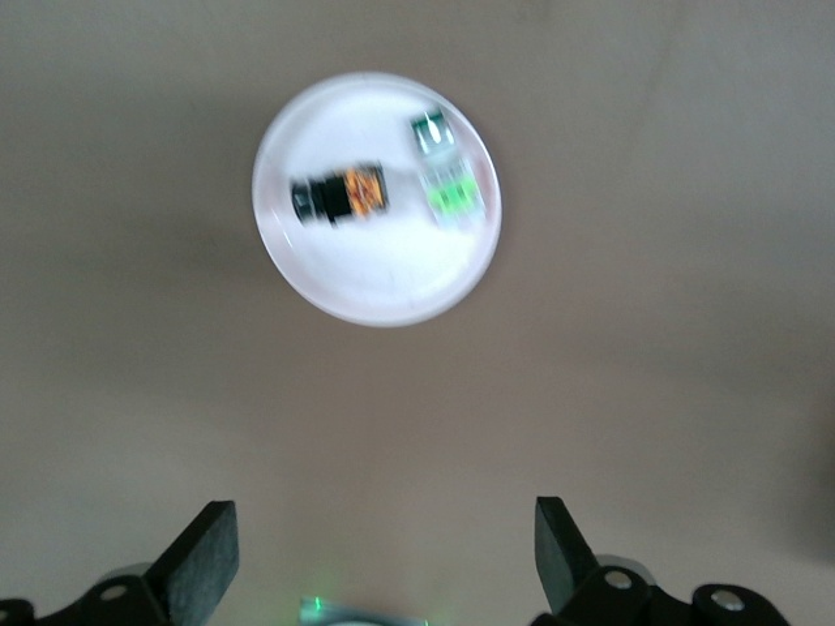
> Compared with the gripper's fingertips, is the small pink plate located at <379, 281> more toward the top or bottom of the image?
Top.
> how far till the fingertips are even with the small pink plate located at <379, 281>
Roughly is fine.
26 cm.
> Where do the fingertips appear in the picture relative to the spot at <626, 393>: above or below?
Below.
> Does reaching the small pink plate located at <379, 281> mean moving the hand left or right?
Left.
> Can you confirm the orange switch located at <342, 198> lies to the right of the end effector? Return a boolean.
False
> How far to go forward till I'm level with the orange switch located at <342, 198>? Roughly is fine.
20 cm.
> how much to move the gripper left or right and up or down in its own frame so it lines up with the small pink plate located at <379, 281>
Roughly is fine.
Left: 3 cm, then up: 7 cm.
